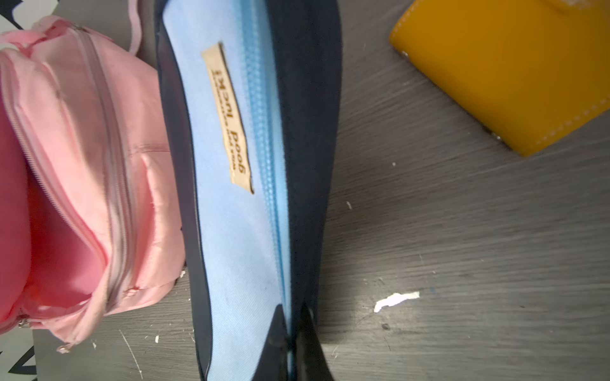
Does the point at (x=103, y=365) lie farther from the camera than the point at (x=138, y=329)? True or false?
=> true
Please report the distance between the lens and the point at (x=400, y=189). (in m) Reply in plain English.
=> I'd say 0.151 m.
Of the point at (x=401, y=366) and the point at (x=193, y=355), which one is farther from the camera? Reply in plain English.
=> The point at (x=193, y=355), it's more distant.
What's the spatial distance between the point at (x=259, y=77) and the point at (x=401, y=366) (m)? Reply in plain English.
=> It comes to 0.194 m.
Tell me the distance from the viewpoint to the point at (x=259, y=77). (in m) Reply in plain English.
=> Approximately 0.060 m.
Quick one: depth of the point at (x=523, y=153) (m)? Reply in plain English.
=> Depth: 0.114 m.
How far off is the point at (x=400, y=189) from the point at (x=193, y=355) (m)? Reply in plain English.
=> I get 0.287 m.
